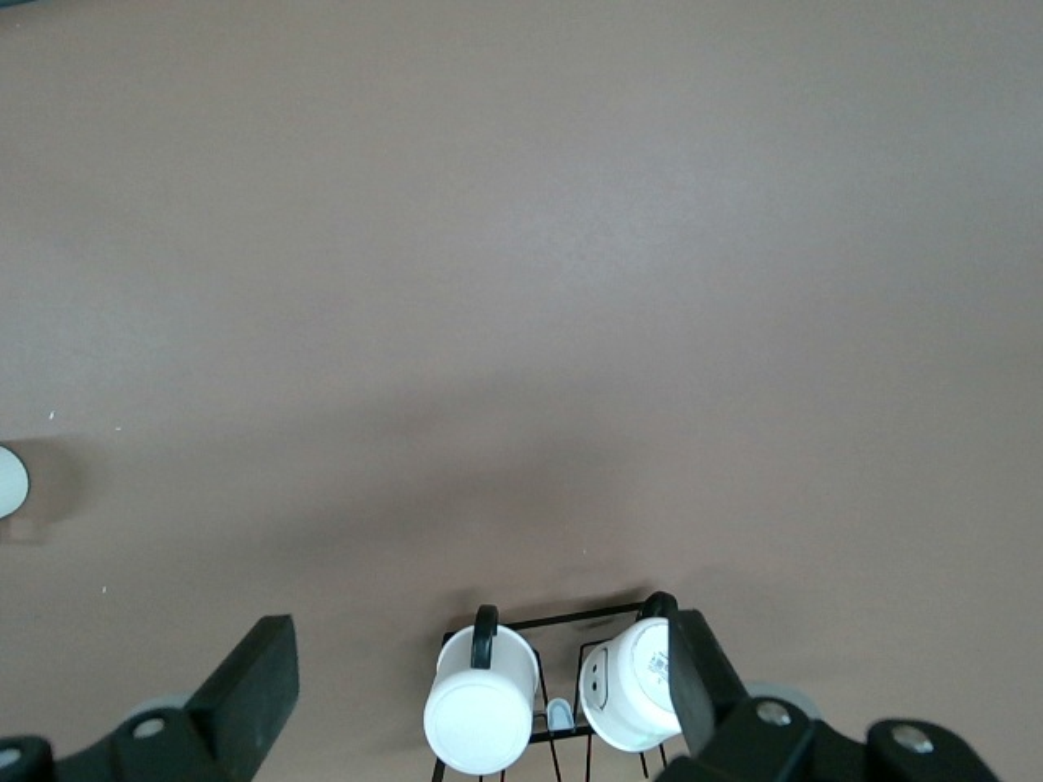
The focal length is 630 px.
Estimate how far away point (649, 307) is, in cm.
59.3
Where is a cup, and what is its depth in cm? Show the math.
Pixel: (486, 676)
Endpoints: (436, 678), (532, 704)
Apparent size = sqrt((532 - 436)^2 + (704 - 678)^2) = 99 px
Physical size: about 8.2 cm
Distance from the camera = focal length * physical size / apparent size = 630 * 8.2 / 99 = 52.2 cm
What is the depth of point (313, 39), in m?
0.563
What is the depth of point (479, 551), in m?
0.633
